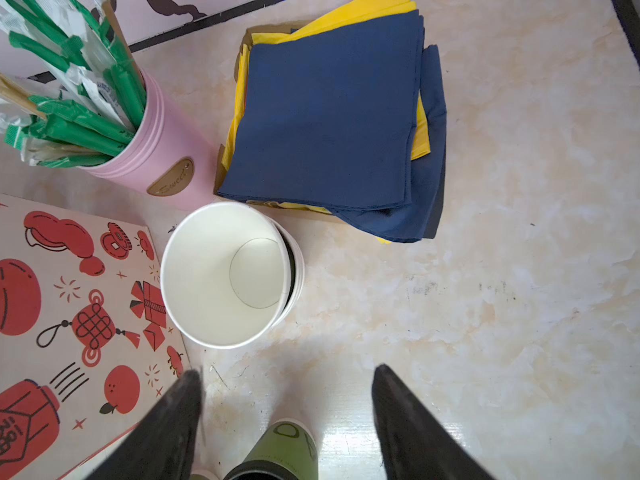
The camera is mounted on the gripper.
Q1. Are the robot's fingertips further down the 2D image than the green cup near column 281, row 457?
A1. No

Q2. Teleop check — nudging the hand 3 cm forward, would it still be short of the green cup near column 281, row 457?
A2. Yes

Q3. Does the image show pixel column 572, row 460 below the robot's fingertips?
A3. Yes

